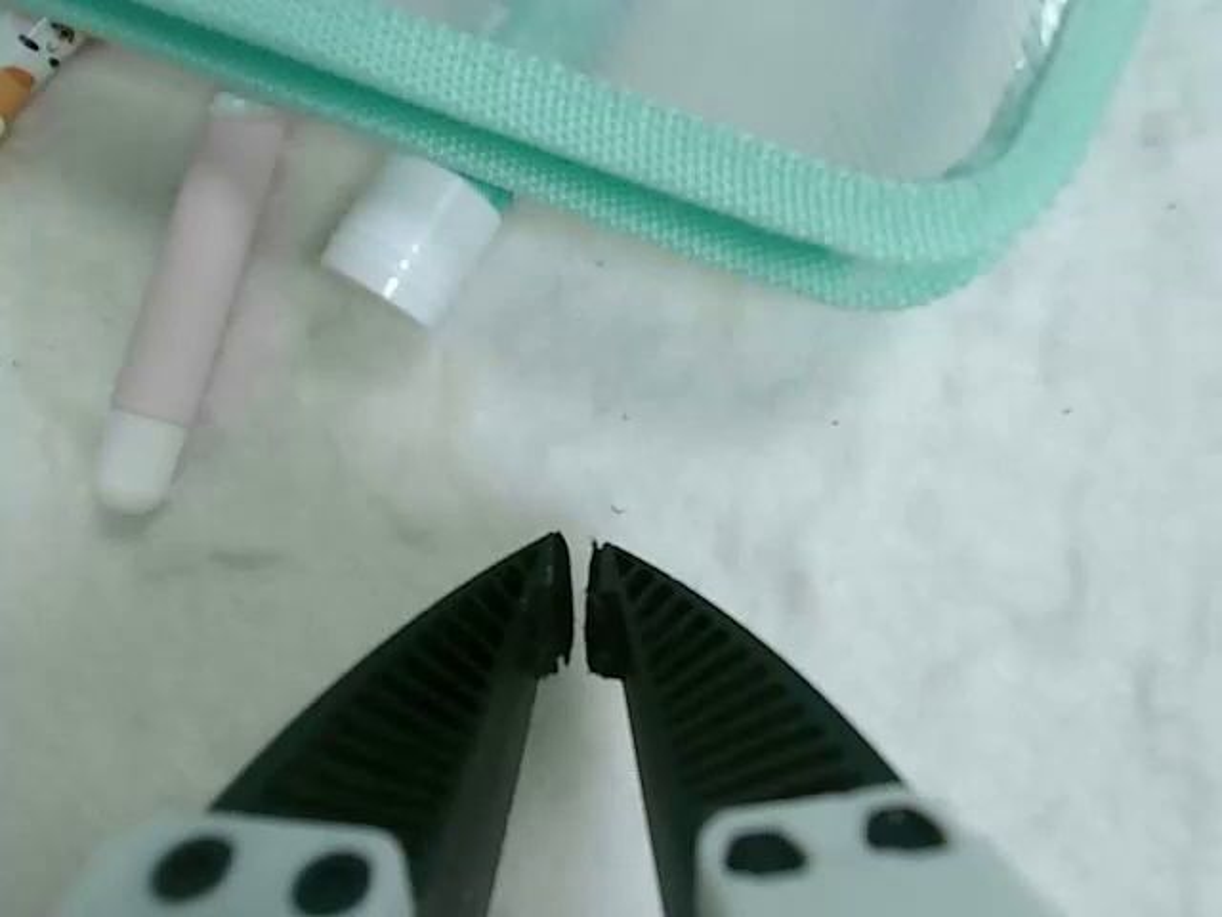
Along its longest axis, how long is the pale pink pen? I'd say 7.7 cm.
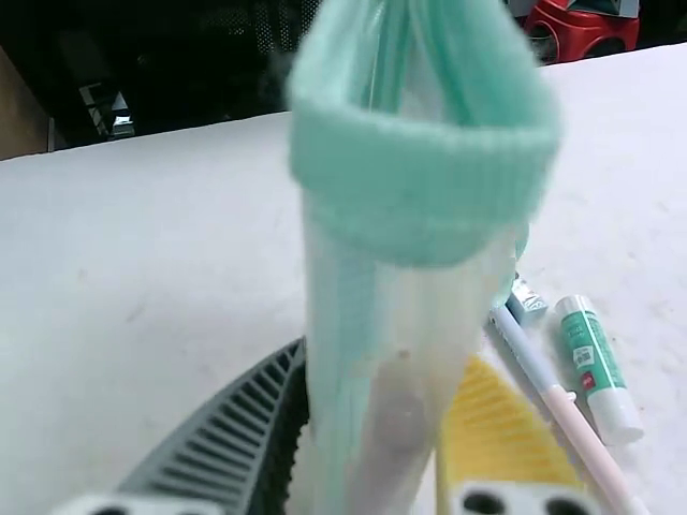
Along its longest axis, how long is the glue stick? I'd say 8.2 cm.
